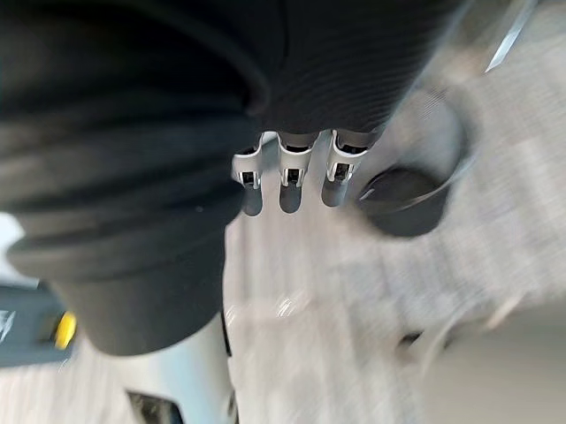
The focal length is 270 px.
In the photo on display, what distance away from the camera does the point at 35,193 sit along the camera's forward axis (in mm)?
44

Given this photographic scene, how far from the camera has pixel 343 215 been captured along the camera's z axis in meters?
0.63

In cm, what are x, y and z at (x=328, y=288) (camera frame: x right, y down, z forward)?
(12.1, 14.7, 60.8)

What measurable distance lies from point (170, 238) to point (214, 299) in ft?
0.07

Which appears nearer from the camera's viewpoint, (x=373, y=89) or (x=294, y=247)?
(x=373, y=89)

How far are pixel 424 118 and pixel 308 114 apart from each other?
25.12 inches

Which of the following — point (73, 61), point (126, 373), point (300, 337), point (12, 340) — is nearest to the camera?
point (73, 61)

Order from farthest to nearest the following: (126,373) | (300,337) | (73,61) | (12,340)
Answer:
(12,340) → (300,337) → (126,373) → (73,61)

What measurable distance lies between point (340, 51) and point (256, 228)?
2.343 feet

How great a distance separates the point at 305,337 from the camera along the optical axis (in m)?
0.61

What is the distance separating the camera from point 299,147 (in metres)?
0.12

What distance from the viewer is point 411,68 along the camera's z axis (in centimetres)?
6.2

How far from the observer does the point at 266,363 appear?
641 millimetres

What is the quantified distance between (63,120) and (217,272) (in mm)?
43

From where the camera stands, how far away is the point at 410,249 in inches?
21.46

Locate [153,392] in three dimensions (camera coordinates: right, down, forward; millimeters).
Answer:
(-29, 40, 63)

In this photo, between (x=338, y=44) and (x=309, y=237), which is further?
(x=309, y=237)

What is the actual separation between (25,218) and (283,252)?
657 mm

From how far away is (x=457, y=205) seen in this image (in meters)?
0.52

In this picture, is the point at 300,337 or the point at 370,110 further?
the point at 300,337

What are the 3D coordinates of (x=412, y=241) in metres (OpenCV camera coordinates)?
(0.281, 0.036, 0.547)

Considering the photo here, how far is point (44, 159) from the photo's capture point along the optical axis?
0.04 m

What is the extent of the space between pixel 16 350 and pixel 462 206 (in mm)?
1369
